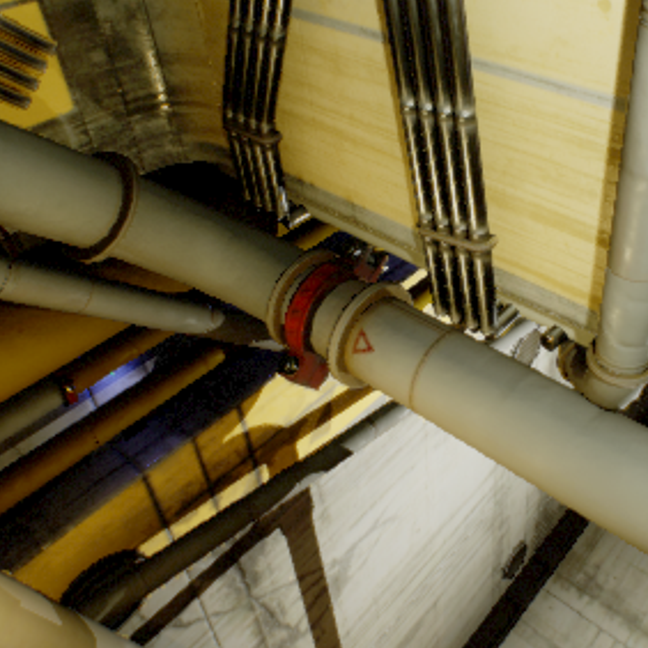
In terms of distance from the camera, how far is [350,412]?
319 inches

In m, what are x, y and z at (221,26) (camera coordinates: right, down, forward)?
(-0.56, -1.73, 4.29)

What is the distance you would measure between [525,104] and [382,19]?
83cm

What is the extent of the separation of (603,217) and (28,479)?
4426 millimetres

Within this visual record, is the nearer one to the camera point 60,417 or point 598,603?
point 60,417

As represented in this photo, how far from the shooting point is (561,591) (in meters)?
14.9

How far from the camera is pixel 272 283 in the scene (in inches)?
175

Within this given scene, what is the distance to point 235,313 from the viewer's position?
5.78 meters

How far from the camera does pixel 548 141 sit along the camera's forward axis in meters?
2.97

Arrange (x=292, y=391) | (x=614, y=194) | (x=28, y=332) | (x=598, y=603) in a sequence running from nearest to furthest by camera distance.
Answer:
1. (x=614, y=194)
2. (x=28, y=332)
3. (x=292, y=391)
4. (x=598, y=603)

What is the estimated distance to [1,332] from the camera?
4732 mm

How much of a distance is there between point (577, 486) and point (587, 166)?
4.63 feet

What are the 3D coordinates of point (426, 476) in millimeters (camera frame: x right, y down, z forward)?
(1461, 2046, 10109)

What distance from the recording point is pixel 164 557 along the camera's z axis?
638 centimetres

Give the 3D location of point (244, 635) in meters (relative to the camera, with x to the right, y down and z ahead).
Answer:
(-0.75, 3.29, 8.47)

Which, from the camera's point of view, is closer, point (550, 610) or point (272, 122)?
point (272, 122)

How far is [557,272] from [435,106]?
3.16 ft

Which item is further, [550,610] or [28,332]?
[550,610]

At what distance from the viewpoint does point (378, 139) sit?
3.80m

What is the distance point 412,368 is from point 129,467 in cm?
340

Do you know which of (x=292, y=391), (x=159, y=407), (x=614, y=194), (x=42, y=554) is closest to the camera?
(x=614, y=194)

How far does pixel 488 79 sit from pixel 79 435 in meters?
4.15

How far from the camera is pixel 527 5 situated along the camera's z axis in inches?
106
